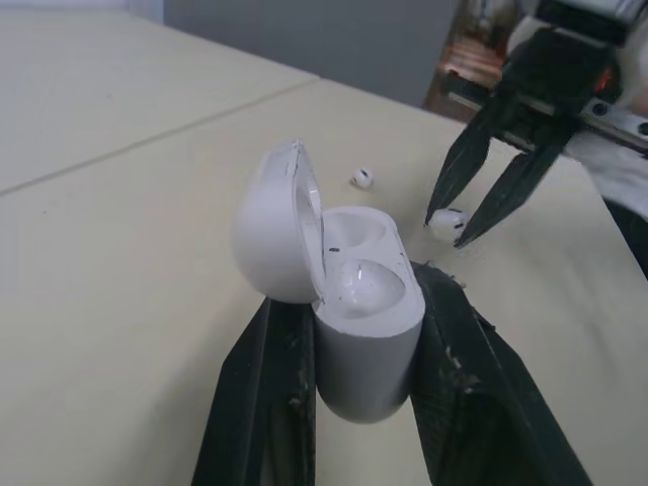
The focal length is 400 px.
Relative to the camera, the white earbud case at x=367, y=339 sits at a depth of 0.063 m.
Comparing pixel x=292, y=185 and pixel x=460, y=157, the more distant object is pixel x=460, y=157.
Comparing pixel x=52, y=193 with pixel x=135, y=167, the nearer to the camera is pixel x=52, y=193.
